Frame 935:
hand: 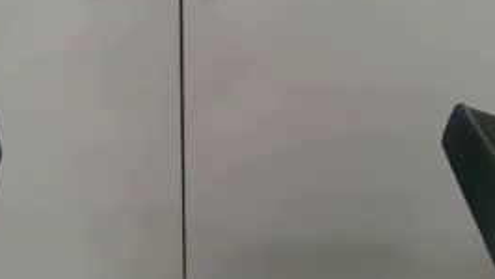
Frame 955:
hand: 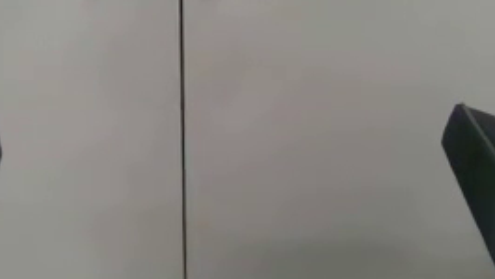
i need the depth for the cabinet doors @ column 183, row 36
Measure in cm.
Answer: 43.5cm
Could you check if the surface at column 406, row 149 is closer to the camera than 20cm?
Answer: No
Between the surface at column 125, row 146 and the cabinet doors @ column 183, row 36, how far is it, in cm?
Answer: 11.9cm
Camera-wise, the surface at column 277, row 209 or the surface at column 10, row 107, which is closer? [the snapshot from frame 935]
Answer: The surface at column 10, row 107
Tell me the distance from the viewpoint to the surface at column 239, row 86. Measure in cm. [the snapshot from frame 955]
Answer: 46.6cm
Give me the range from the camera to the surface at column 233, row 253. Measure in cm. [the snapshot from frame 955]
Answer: 60.4cm
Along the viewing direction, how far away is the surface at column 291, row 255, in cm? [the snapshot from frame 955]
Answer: 60.8cm
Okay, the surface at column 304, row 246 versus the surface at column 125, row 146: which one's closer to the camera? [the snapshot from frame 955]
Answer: The surface at column 125, row 146
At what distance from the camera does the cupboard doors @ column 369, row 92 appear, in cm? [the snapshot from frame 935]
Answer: 47.3cm
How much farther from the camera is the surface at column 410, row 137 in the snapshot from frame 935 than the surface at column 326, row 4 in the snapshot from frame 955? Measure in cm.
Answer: 8.3cm
